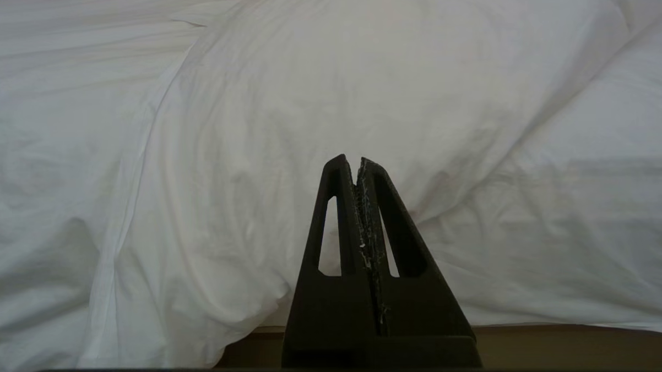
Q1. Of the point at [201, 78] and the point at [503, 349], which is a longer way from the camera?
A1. point at [503, 349]

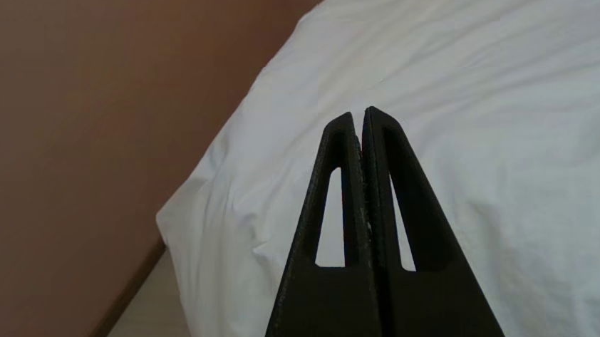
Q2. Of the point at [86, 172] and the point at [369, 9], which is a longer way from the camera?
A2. point at [86, 172]

